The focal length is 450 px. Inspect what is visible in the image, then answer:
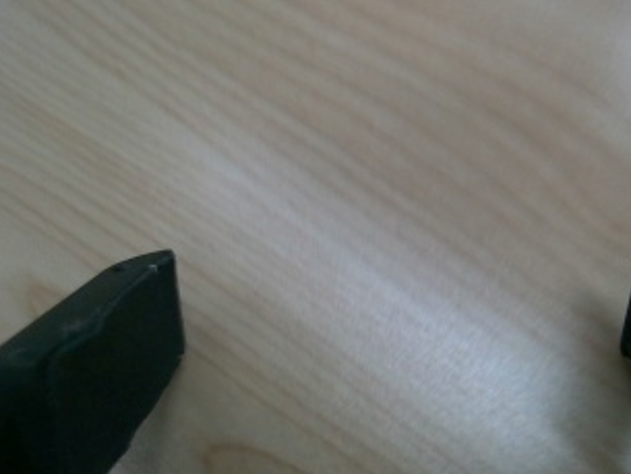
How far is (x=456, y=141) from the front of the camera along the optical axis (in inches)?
4.69

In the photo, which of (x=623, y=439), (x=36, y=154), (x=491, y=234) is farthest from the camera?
(x=36, y=154)

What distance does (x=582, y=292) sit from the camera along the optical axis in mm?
98

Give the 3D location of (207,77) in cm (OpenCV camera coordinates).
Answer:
(-3.1, -4.7, 13.7)

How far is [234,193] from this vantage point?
0.119 m

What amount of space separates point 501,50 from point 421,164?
0.050 meters

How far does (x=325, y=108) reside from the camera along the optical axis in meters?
0.128

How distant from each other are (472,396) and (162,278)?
66mm

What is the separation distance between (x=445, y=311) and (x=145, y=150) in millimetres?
90

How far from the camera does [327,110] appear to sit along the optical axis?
128 mm

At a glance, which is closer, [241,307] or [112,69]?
[241,307]

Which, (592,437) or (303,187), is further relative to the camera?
(303,187)

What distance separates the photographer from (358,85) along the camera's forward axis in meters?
0.131

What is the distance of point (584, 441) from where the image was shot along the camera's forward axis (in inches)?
3.37

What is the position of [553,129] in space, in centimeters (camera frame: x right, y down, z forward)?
(6.6, -3.0, 11.8)

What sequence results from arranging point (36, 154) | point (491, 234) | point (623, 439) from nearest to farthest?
1. point (623, 439)
2. point (491, 234)
3. point (36, 154)

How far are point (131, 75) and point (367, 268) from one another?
0.094 m

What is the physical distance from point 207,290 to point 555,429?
0.081 meters

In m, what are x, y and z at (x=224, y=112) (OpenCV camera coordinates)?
(-0.025, -0.035, 0.131)

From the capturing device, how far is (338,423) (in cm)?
9.2

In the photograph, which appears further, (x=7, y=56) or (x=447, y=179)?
(x=7, y=56)

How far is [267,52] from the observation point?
0.140 m

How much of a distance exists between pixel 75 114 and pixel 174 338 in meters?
0.078
